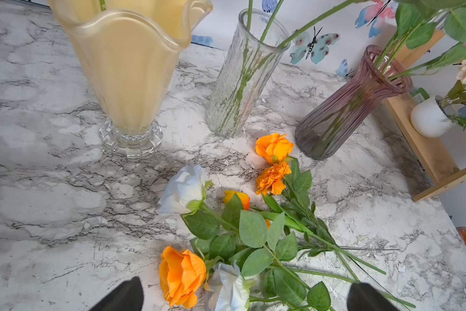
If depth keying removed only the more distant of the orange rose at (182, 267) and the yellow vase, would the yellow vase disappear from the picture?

no

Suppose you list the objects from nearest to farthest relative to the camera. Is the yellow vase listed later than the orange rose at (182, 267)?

no

